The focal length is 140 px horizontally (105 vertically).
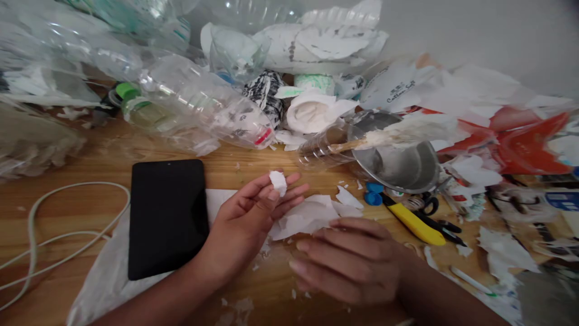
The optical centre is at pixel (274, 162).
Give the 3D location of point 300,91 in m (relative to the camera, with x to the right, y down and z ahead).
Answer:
(0.037, -0.132, 0.201)

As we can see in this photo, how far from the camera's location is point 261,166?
229 millimetres

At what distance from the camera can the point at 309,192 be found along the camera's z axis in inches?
9.40

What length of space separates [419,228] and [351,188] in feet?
0.49

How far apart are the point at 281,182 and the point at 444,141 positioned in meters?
0.38

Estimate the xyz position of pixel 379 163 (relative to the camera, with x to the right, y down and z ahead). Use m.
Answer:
(0.224, 0.004, 0.307)

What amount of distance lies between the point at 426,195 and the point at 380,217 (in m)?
0.14

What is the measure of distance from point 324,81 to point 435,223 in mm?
398

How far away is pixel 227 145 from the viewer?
22.8 cm

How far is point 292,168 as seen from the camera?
0.24 metres

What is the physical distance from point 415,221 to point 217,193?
346 mm

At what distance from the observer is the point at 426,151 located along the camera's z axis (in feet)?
0.89

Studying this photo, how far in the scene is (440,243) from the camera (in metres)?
0.26

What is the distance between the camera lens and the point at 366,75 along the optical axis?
317mm

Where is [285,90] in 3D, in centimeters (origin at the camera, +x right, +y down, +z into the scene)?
(1.5, -13.1, 19.6)

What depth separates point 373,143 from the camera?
160 mm

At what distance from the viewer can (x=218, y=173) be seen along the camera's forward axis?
8.29 inches
